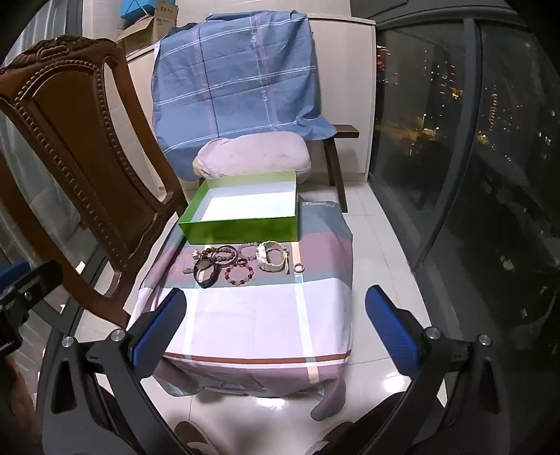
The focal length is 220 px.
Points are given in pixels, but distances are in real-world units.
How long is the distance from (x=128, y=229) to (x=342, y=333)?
45.5 cm

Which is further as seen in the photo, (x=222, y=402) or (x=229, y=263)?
(x=222, y=402)

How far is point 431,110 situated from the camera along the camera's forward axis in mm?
603

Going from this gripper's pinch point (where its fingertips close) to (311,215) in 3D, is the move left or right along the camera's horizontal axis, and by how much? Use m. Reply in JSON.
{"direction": "right", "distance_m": 0.083}

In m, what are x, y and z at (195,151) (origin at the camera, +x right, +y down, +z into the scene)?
(-0.425, -0.397, 1.017)

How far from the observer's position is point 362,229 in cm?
109.0

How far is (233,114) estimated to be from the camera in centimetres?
106.0

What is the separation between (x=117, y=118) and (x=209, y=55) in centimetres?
70.7

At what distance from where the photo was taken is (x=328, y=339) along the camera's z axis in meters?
0.309

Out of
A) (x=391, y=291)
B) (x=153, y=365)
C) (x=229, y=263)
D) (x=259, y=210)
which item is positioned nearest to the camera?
(x=153, y=365)

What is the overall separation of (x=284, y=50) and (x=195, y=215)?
96.8 cm

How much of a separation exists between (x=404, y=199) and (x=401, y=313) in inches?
42.46

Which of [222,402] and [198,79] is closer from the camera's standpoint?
[222,402]

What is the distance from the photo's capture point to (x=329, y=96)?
103.6 centimetres

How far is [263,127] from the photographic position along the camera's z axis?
3.552 ft

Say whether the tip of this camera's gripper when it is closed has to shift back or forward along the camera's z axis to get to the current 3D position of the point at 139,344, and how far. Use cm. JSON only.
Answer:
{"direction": "back", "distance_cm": 7.0}

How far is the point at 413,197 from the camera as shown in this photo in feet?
2.865

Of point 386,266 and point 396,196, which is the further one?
point 396,196

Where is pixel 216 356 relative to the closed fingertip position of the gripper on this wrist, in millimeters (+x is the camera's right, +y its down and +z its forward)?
(-102, 178, 173)

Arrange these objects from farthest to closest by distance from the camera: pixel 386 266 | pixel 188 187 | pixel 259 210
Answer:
pixel 188 187 → pixel 386 266 → pixel 259 210

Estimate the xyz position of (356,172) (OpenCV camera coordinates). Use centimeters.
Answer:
(54.6, -37.5, 137.7)

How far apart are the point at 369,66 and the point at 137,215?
1308 millimetres

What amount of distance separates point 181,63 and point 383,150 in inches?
50.67

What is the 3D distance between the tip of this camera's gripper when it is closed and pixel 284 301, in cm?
26.3

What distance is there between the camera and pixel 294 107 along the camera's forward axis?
1.042 m

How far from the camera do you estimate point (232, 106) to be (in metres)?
1.032

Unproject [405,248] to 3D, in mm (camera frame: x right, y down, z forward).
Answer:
(638, 106, 934)
